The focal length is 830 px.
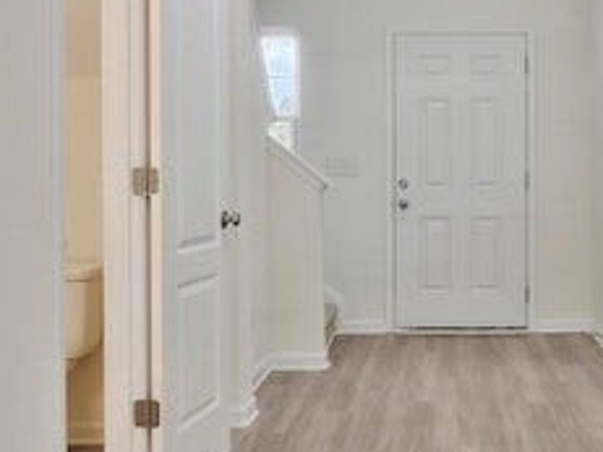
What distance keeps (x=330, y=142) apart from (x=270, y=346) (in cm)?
166

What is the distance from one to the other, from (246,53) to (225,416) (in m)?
1.65

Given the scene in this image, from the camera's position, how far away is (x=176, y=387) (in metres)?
3.02

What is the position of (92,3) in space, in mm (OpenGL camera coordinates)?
(-847, 934, -3583)

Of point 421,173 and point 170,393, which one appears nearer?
point 170,393

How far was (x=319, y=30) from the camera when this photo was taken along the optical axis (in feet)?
19.3

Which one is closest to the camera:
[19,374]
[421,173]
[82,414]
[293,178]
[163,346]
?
[19,374]

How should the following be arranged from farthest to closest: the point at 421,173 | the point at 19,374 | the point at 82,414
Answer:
the point at 421,173, the point at 82,414, the point at 19,374

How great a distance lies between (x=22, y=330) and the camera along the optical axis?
212 centimetres

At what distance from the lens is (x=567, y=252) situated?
5.70m

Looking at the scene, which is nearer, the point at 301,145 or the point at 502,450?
the point at 502,450

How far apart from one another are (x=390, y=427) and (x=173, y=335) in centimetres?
129

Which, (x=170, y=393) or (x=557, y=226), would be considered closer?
(x=170, y=393)

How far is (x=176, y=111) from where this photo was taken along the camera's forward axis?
9.78 ft

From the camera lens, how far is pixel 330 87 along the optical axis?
589 cm

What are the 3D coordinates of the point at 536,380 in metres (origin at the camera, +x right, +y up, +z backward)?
(1.30, -0.84, -4.48)

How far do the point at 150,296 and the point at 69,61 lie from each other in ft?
4.57

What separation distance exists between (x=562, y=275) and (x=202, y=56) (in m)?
3.49

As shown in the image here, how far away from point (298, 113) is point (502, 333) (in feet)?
6.94

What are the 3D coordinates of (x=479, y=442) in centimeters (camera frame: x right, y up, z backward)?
(76, -91, -352)

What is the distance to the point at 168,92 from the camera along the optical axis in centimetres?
292

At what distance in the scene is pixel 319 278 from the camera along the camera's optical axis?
4.92 m

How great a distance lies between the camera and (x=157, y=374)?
9.60 feet
